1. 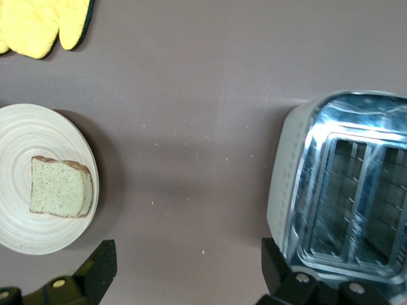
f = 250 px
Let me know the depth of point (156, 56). approximately 46.6 centimeters
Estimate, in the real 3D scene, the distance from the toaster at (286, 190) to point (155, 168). approximately 26.9 centimeters
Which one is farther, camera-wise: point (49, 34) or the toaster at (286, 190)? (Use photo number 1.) point (49, 34)
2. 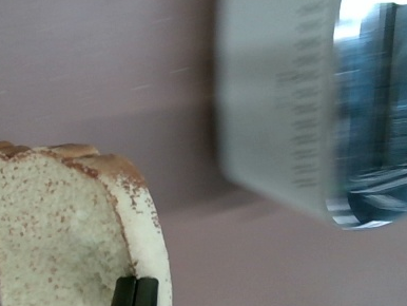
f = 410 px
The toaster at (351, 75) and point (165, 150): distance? approximately 20.7 centimeters
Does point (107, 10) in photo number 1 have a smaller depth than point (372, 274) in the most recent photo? yes
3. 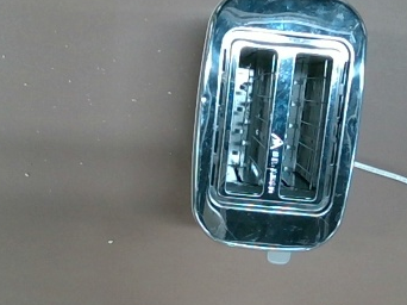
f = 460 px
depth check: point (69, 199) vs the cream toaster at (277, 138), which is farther point (69, 199)
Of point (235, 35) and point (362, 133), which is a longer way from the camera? point (362, 133)
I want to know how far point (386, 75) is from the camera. approximately 59.6 centimeters
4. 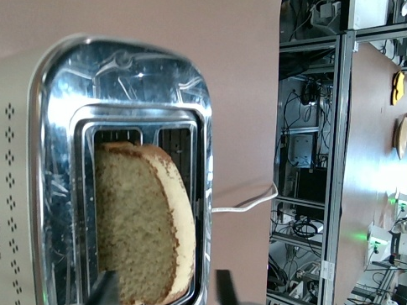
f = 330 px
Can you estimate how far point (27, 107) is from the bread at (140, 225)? approximately 8.8 centimeters
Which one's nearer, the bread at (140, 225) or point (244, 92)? the bread at (140, 225)
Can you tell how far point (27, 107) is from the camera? approximately 16.4 centimeters
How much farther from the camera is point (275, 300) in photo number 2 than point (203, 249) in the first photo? 10.0 centimeters
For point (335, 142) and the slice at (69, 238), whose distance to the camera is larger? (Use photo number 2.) point (335, 142)
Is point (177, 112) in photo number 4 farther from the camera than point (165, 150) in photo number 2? no
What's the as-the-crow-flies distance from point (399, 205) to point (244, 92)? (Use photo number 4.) approximately 254.1 centimeters
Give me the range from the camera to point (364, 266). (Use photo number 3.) approximately 63.4 centimeters
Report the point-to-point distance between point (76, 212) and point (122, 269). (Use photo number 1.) approximately 15.8 centimeters
